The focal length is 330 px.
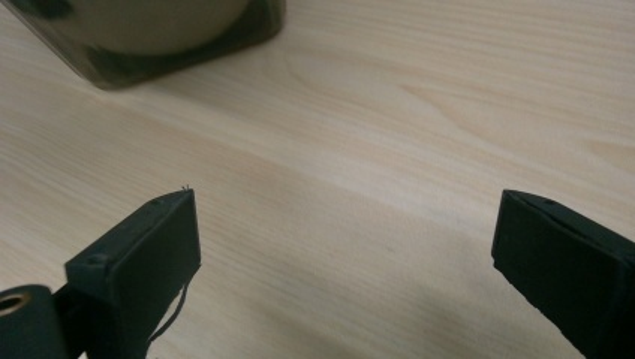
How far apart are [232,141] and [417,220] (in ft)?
0.311

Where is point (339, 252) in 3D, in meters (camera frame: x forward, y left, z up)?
(0.130, -0.009, -0.029)

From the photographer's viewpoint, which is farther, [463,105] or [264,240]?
[463,105]

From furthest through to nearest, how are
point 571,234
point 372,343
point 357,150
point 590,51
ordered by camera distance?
point 590,51 → point 357,150 → point 372,343 → point 571,234

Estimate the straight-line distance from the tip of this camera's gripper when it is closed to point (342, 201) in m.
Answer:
0.029

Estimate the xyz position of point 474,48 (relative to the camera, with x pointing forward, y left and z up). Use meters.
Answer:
(0.186, -0.090, 0.075)

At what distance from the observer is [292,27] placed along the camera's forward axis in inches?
8.13

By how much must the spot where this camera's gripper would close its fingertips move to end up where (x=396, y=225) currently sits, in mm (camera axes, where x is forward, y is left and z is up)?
(22, -24, -12)

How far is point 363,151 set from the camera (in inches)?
6.06

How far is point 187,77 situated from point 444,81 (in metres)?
0.144

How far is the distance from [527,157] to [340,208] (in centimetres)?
8.9

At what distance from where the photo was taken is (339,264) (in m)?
0.127

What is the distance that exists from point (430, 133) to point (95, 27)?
16.4 cm

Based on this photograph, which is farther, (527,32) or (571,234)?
(527,32)

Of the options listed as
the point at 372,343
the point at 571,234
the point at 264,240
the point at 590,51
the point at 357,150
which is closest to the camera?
the point at 571,234

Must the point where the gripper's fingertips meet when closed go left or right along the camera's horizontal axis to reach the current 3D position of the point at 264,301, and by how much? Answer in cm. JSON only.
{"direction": "left", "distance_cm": 2.8}

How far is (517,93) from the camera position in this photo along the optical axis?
167 mm

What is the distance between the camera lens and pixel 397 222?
0.135 meters

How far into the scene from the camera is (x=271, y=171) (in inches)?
5.95

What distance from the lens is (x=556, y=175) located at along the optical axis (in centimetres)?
14.1

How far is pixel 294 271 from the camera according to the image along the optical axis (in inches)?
4.99

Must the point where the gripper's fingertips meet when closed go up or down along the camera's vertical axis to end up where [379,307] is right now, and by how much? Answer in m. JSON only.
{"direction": "down", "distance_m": 0.040}

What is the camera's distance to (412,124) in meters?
0.160

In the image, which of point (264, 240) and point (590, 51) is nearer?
point (264, 240)

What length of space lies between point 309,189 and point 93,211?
0.321ft

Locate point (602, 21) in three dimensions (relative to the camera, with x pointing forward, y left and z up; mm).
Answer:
(190, -167, 92)

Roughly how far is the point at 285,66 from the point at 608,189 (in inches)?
6.52
